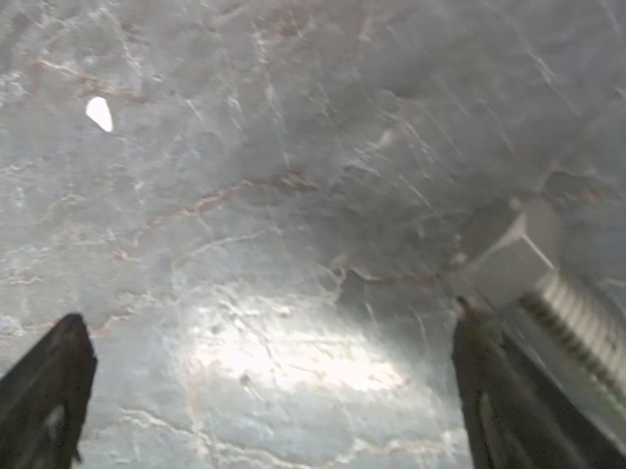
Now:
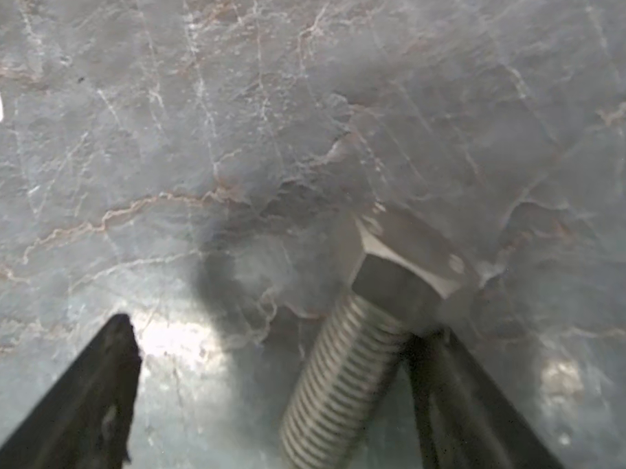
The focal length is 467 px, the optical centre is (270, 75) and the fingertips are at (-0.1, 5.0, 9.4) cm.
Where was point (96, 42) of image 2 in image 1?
[183, 61]
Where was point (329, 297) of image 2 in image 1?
[391, 261]
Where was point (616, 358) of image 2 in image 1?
out of view
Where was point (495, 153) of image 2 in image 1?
[526, 131]
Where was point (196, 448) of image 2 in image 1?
[284, 393]
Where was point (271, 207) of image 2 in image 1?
[335, 188]
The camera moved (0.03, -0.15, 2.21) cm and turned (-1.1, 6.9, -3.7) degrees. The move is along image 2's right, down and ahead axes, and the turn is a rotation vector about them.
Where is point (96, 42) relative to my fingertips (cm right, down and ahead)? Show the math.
In image 1: (183, 61)
Lens distortion: small
Corrected for the turn = (183, 61) rotated by (1.1, -6.9, 3.7) degrees = (125, 44)
Parallax in x = 125 - 96 = 29 px
Pixels from centre = 125 - 270 = -145 px
Depth = (focal length × move right - pixels from centre × move ahead) / parallax = (467 × 0.03 - (-145) × 2.21) / 29 = (14.01 - (-320.45)) / 29 = 334.46 / 29 = 11.5 cm
Right of the camera = (x - centre x) × depth / focal length = (96 - 270) × 11.5 / 467 = -4.3 cm
Down from the camera = (y - centre y) × depth / focal length = (42 - 75) × 11.5 / 467 = -0.8 cm
Offset = (right, down, depth) - fingertips = (-4.3, -0.8, 11.5) - (-0.1, 5.0, 9.4) = (-4.2, -5.8, 2.1) cm
Between the fingers? no
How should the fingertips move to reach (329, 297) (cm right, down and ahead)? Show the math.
In image 1: (391, 261)
Lens distortion: small
Corrected for the turn = (391, 261) rotated by (1.1, -6.9, 3.7) degrees = (320, 252)
Parallax in y = 252 - 297 = -45 px
Pixels from centre = 252 - 75 = 177 px
Depth = (focal length × move down - pixels from centre × move ahead) / parallax = (467 × (-0.15) - 177 × 2.21) / (-45) = (-70.05 - 391.17) / (-45) = -461.22 / (-45) = 10.2 cm
Right of the camera ≈ 1.3 cm
Down from the camera ≈ 4.5 cm
Offset = (right, down, depth) - fingertips = (1.3, 4.5, 10.2) - (-0.1, 5.0, 9.4) = (1.4, -0.5, 0.8) cm
Between the fingers? maybe
